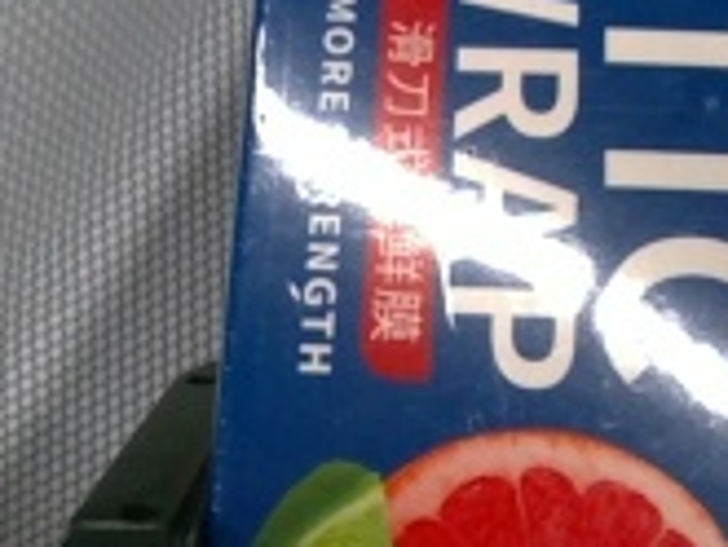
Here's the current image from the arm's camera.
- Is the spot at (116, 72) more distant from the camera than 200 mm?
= Yes.
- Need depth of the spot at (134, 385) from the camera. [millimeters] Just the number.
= 231
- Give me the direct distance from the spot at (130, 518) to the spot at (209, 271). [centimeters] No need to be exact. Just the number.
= 16
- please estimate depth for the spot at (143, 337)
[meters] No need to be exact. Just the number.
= 0.23
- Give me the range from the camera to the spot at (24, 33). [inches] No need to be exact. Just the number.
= 10
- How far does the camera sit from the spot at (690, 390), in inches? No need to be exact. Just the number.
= 3
